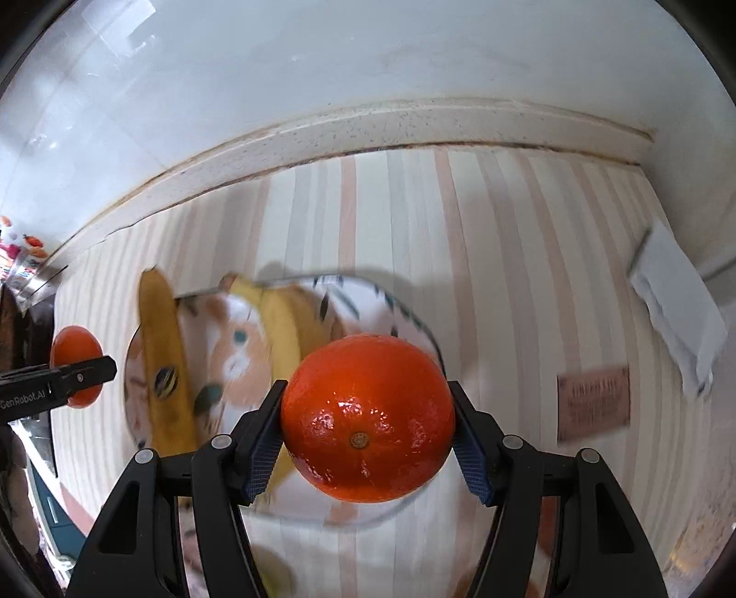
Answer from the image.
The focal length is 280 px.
* **the label card near (593, 403) camera range:** 14.5 centimeters
* **direct distance the label card near (593, 403)–the plate near (405, 317):** 15.2 centimeters
* **depth at the plate near (405, 317):** 15.9 centimeters
* **pixel (232, 375) range from camera:** 19.1 centimeters
* **lens-to-pixel (465, 198) distance:** 19.9 centimeters
